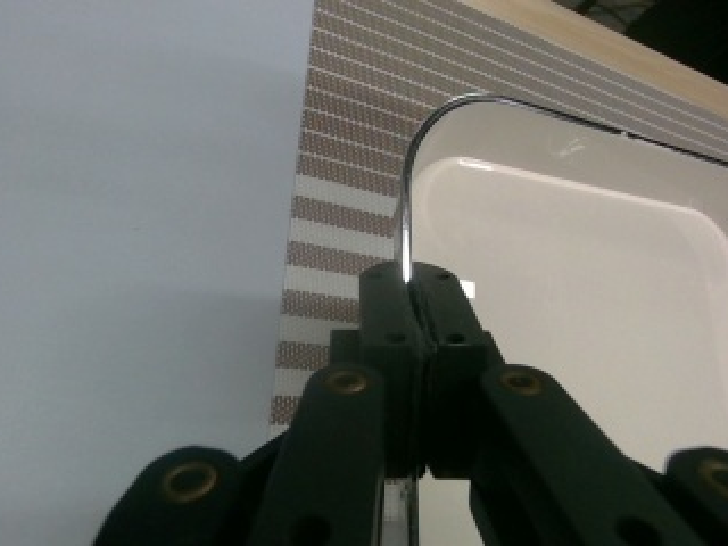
Which one is less deep in the scene, the spot at pixel (219, 278) or the spot at pixel (629, 499)?
The spot at pixel (629, 499).

hey which is further back, the spot at pixel (85, 69) or the spot at pixel (615, 48)
The spot at pixel (615, 48).

farther from camera: the spot at pixel (644, 71) or the spot at pixel (51, 126)?
The spot at pixel (644, 71).

What is the true 3D distance from the spot at pixel (108, 87) to the spot at pixel (644, 71) (inches)?
16.2 inches.

What is the depth value of the spot at pixel (108, 87) (inches)?
8.1 inches.

